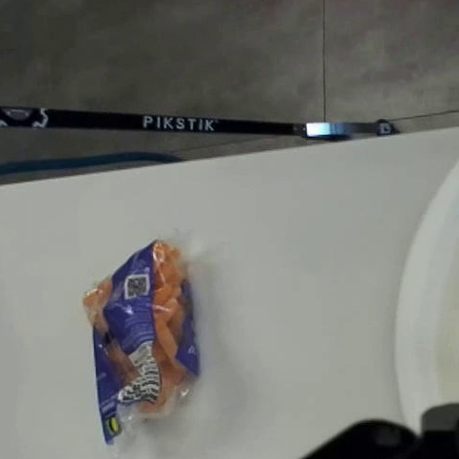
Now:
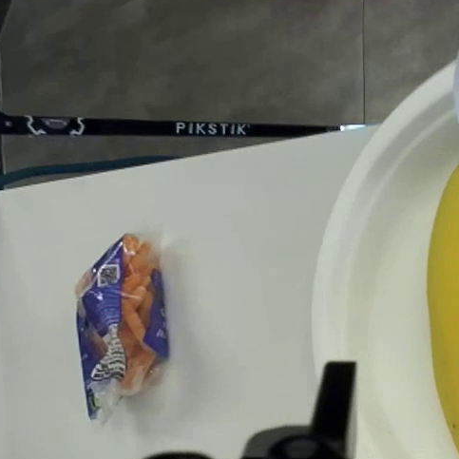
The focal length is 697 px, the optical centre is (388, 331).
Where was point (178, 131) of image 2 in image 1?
[144, 125]
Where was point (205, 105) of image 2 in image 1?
[151, 98]
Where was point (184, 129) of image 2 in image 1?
[152, 123]
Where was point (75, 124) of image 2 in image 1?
[38, 115]
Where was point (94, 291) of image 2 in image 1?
[121, 304]
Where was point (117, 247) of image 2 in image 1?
[145, 255]
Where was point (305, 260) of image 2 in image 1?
[374, 272]
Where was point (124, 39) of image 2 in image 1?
[59, 25]
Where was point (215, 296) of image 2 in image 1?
[258, 309]
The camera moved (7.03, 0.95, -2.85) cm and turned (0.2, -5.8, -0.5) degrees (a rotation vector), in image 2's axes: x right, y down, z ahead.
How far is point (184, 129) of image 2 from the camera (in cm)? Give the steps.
In image 1: (152, 123)
Lens distortion: small
With the camera's turn undone = (152, 123) rotated by (-0.2, 5.8, 0.5) degrees = (230, 130)
Parallax in x = 230 - 184 = 46 px
Pixels from centre = 230 - 388 = -158 px
Depth = (focal length × move right - pixels from centre × move ahead) / parallax = (697 × 7.03 - (-158) × (-2.85)) / 46 = (4899.91 - 450.3) / 46 = 4449.61 / 46 = 96.7 cm
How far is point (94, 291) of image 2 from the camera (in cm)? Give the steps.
In image 1: (121, 304)
Lens distortion: small
With the camera's turn undone = (121, 304) rotated by (-0.2, 5.8, 0.5) degrees = (199, 305)
Parallax in x = 199 - 94 = 105 px
Pixels from centre = 199 - 388 = -189 px
Depth = (focal length × move right - pixels from centre × move ahead) / parallax = (697 × 7.03 - (-189) × (-2.85)) / 105 = (4899.91 - 538.65) / 105 = 4361.26 / 105 = 41.5 cm
